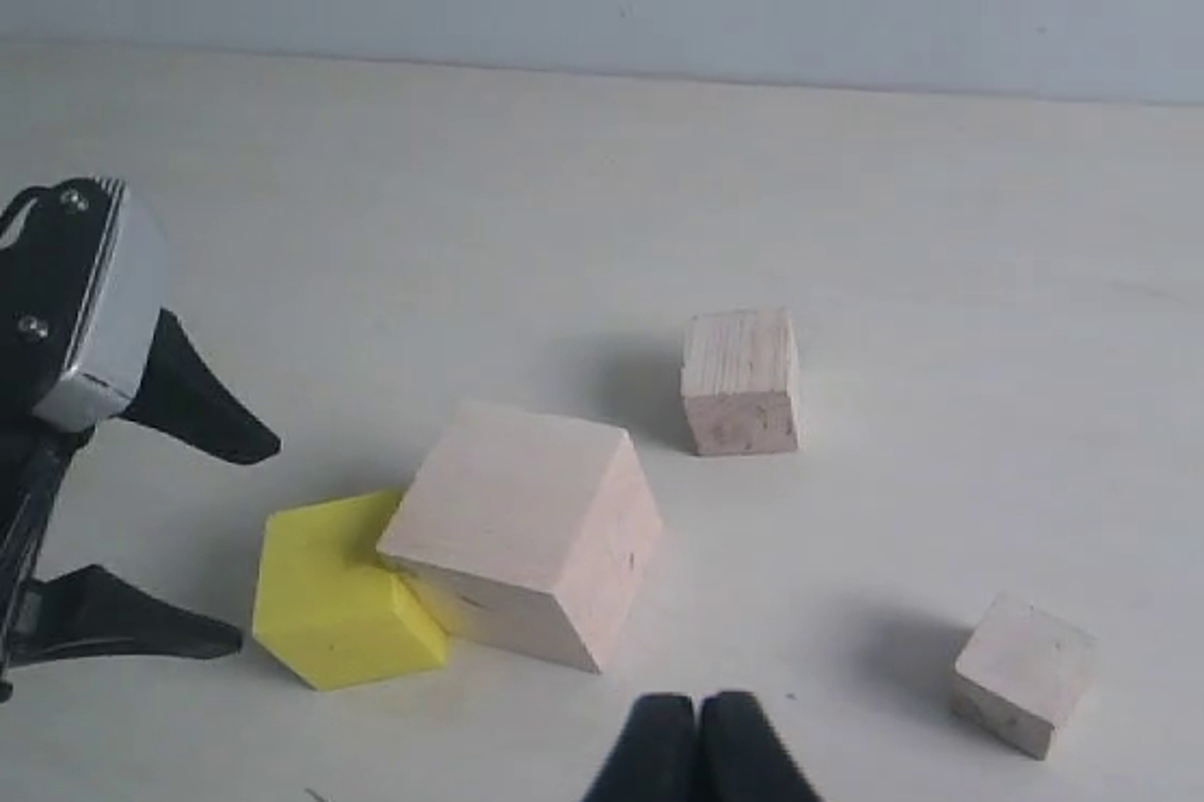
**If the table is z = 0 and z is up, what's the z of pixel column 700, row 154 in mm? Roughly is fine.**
It's 0 millimetres up.

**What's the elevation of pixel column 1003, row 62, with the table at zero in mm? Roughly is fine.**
It's 20 millimetres up.

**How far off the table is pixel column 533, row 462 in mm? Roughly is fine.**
Its height is 80 millimetres.

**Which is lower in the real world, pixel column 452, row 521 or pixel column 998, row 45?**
It's pixel column 998, row 45.

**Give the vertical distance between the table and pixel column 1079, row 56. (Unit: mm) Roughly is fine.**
Its height is 25 millimetres.

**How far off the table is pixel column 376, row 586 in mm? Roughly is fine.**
Its height is 60 millimetres.

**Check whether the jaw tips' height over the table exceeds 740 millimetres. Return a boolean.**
False

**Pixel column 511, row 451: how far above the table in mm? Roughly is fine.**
It's 79 millimetres up.

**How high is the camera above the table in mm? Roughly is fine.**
The camera is at 418 millimetres.

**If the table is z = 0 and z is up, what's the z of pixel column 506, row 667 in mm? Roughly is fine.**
Its height is 0 millimetres.

